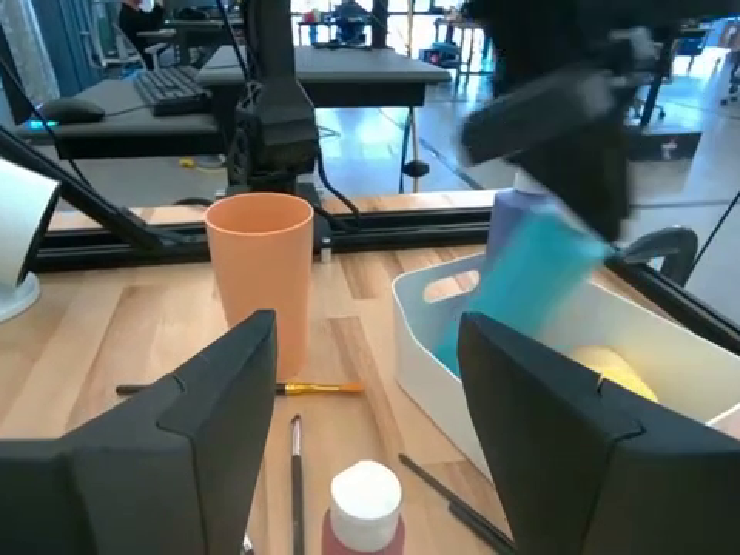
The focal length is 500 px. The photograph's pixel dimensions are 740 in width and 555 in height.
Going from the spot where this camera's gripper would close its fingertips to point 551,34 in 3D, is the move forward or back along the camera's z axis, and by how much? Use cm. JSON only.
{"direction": "forward", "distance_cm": 13.0}

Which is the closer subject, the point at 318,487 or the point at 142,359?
the point at 318,487

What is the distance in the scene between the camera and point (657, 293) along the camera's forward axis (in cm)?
51.4

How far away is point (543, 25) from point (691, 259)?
1.452 feet

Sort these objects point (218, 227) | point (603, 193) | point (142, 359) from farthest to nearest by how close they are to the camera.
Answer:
point (142, 359), point (218, 227), point (603, 193)

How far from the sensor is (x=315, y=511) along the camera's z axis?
0.950 ft

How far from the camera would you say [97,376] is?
37.7cm

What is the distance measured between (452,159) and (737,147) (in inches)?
93.68

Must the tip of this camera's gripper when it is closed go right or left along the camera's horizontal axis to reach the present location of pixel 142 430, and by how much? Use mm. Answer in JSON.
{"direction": "left", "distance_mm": 29}

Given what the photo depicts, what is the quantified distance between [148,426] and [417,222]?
0.595m

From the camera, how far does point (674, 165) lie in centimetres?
390.2

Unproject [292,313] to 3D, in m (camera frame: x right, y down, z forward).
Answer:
(-0.057, 0.026, 0.356)

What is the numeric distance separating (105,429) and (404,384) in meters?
0.331

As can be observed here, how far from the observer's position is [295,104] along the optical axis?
49.6 cm

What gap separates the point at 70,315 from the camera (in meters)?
0.449

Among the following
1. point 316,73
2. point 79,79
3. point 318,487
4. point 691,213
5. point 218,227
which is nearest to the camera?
point 318,487

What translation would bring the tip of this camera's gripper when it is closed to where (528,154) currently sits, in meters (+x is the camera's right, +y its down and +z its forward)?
(0.079, -0.082, 0.155)

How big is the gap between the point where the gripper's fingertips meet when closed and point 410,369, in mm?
258

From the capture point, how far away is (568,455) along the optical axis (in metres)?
0.069

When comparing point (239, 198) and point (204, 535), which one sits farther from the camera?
point (239, 198)

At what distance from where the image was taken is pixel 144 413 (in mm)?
62

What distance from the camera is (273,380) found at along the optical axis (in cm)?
9.9

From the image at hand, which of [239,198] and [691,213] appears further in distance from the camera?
[691,213]

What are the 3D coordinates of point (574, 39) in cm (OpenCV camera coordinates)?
(9.4, -11.0, 23.9)

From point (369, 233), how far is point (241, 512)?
1.724 feet

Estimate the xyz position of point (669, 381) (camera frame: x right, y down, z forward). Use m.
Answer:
(0.192, 0.067, 0.337)

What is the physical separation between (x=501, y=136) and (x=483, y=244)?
419 mm
